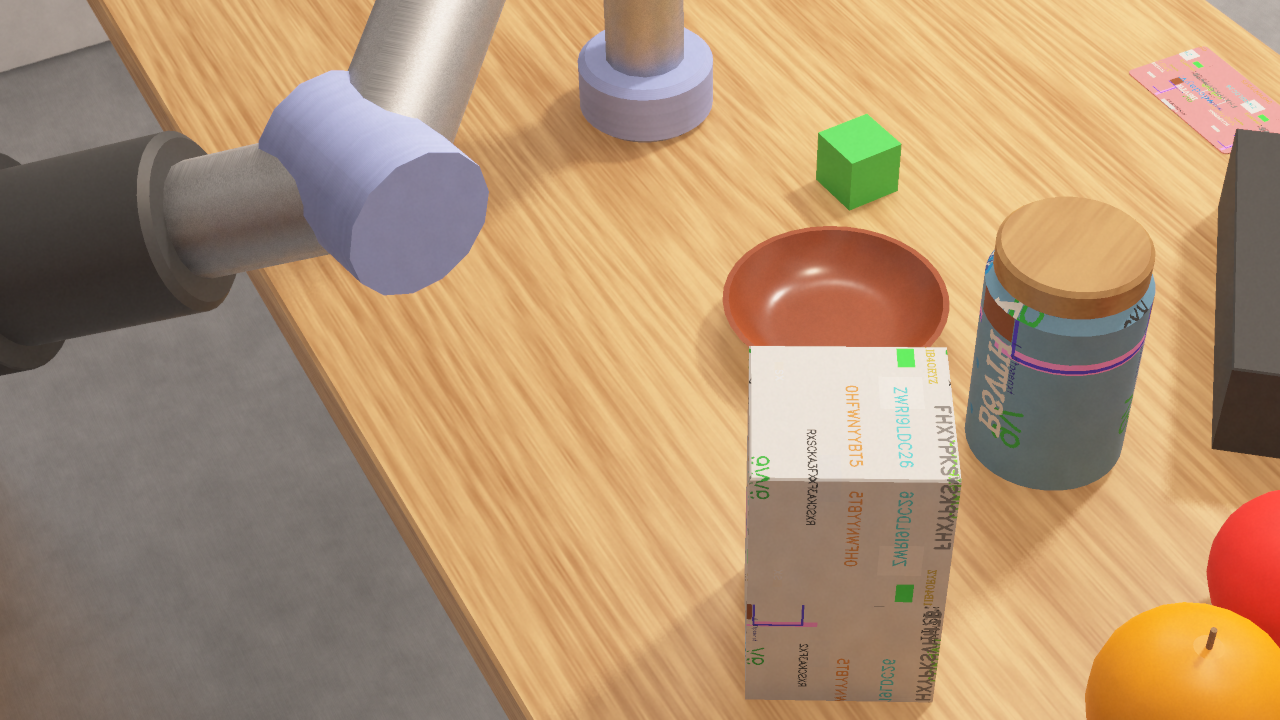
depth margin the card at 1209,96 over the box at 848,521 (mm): 362
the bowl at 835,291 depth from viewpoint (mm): 956
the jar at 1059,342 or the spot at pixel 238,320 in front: jar at 1059,342
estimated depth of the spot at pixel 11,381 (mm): 2298
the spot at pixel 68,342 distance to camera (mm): 2345
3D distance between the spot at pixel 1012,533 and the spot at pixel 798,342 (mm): 147
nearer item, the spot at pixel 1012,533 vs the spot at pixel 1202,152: spot at pixel 1012,533
